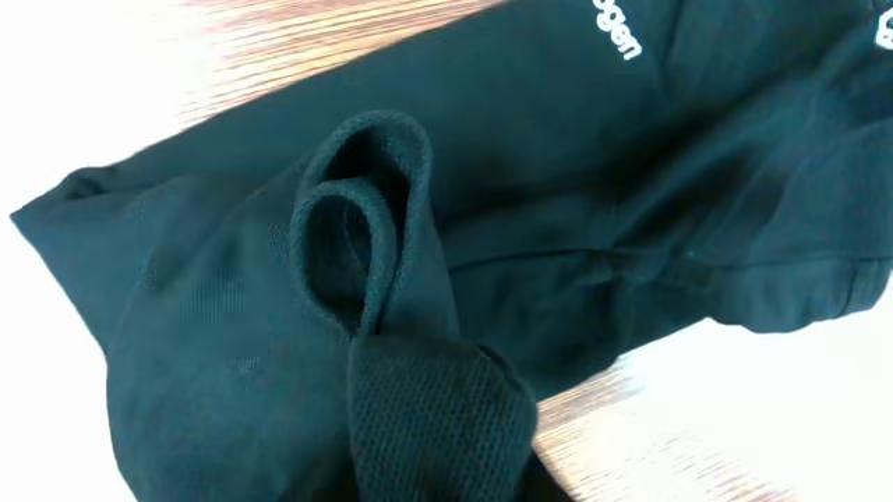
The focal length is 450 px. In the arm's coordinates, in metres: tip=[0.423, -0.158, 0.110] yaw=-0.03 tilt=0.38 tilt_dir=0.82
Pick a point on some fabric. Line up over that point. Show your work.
Fabric: at (352, 272)
Spot straight below the gripper: (442, 412)
Error right in the picture ≈ -0.016 m
Error up in the picture ≈ 0.024 m
Picture right, in the arm's axes = (cos(yaw), sin(yaw)) = (cos(-0.03), sin(-0.03)) = (1.000, -0.030)
Picture up, in the arm's axes = (-sin(yaw), cos(yaw)) = (0.030, 1.000)
Move = error right × picture right + error up × picture up = -0.016 × (1.000, -0.030) + 0.024 × (0.030, 1.000) = (-0.015, 0.024) m
Target = tip + move = (0.423, -0.158) + (-0.015, 0.024) = (0.408, -0.134) m
Length of the move = √((-0.015)² + 0.024²) = 0.028 m
Lined up before moving (within 0.02 m)? 0.028 ≥ 0.02, so no
